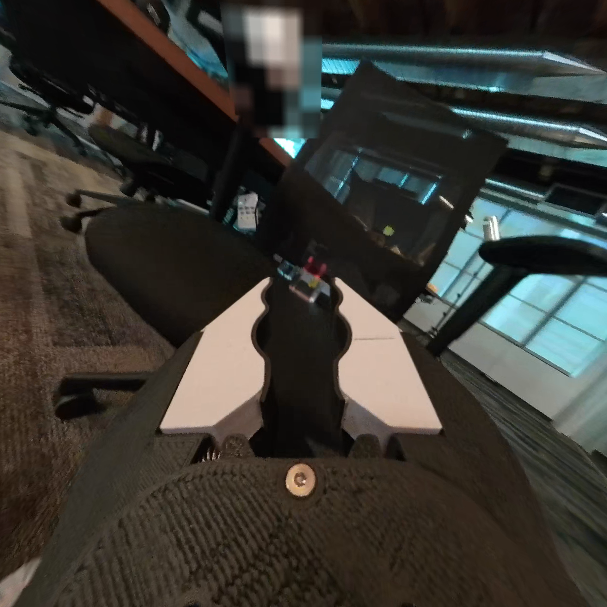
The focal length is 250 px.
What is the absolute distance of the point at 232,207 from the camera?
3.726 meters

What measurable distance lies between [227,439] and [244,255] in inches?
15.00

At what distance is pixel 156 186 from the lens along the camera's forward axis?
129.5cm

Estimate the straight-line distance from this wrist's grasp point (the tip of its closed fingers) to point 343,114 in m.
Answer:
0.702

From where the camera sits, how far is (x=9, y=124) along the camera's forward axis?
7.046 feet

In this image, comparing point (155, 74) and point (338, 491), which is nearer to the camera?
point (338, 491)

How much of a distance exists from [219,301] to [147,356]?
0.633m

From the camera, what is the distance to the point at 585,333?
13.026 feet

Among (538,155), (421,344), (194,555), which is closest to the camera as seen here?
(194,555)

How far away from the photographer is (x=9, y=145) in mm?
1678

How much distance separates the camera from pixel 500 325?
456.9cm

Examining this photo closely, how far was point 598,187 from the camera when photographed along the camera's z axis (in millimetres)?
3404

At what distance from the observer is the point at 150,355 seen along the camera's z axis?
75.7cm

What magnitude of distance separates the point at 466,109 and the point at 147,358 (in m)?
4.477

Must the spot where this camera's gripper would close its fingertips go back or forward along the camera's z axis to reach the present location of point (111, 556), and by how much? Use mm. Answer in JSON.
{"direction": "back", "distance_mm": 112}

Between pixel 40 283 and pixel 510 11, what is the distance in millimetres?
4480

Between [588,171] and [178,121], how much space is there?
5.030 metres

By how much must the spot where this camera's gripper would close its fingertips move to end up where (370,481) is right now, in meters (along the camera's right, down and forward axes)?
(0.013, 0.048, -0.103)

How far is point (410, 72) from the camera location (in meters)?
3.152

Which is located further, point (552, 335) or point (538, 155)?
point (552, 335)

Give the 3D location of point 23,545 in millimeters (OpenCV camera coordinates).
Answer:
(-376, 325, 342)

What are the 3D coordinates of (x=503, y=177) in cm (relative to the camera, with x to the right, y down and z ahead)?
(322.5, -203.5, 411.4)

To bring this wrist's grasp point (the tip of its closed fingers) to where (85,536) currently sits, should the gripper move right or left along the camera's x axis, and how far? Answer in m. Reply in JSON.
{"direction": "left", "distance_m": 0.039}

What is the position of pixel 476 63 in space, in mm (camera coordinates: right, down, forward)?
(1800, -2495, 2643)

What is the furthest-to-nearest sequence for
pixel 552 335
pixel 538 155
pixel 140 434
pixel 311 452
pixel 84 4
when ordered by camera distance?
pixel 552 335, pixel 538 155, pixel 84 4, pixel 311 452, pixel 140 434

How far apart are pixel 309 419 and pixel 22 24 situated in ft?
2.153
